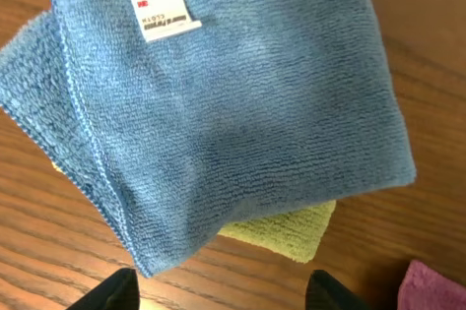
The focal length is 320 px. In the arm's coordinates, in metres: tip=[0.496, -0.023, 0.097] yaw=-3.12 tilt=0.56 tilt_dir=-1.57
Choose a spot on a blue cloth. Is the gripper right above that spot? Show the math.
Blue cloth: pixel (227, 123)
Where the gripper would land: (215, 243)
Offset right in the image ≈ 0.004 m
Offset up in the image ≈ 0.058 m
Image right, in the arm's axes = (cos(yaw), sin(yaw)) = (cos(-3.12), sin(-3.12)) = (-1.000, -0.022)
Image up, in the arm's axes = (-sin(yaw), cos(yaw)) = (0.022, -1.000)
Move = offset right × image right + offset up × image up = 0.004 × (-1.000, -0.022) + 0.058 × (0.022, -1.000) = (-0.003, -0.058) m
New position = tip + move = (0.496, -0.023) + (-0.003, -0.058) = (0.493, -0.081) m
Distance to move = √((-0.003)² + (-0.058)²) = 0.058 m
Lined up (within 0.02 m)? 0.058 ≥ 0.02, so no
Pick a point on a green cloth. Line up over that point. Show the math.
Green cloth: pixel (288, 233)
Where the gripper would land: (215, 243)
Offset right in the image ≈ 0.038 m
Offset up in the image ≈ 0.009 m
Image right, in the arm's axes = (cos(yaw), sin(yaw)) = (cos(-3.12), sin(-3.12)) = (-1.000, -0.022)
Image up, in the arm's axes = (-sin(yaw), cos(yaw)) = (0.022, -1.000)
Move = offset right × image right + offset up × image up = 0.038 × (-1.000, -0.022) + 0.009 × (0.022, -1.000) = (-0.038, -0.010) m
New position = tip + move = (0.496, -0.023) + (-0.038, -0.010) = (0.458, -0.033) m
Distance to move = √((-0.038)² + (-0.010)²) = 0.039 m
Lined up before the move (within 0.02 m)? 0.039 ≥ 0.02, so no
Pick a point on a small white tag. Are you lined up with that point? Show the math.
Small white tag: pixel (161, 10)
Where the gripper would land: (215, 243)
Offset right in the image ≈ -0.022 m
Offset up in the image ≈ 0.098 m
Image right, in the arm's axes = (cos(yaw), sin(yaw)) = (cos(-3.12), sin(-3.12)) = (-1.000, -0.022)
Image up, in the arm's axes = (-sin(yaw), cos(yaw)) = (0.022, -1.000)
Move = offset right × image right + offset up × image up = -0.022 × (-1.000, -0.022) + 0.098 × (0.022, -1.000) = (0.024, -0.098) m
New position = tip + move = (0.496, -0.023) + (0.024, -0.098) = (0.520, -0.121) m
Distance to move = √(0.024² + (-0.098)²) = 0.101 m
Lined up (within 0.02 m)? 0.101 ≥ 0.02, so no
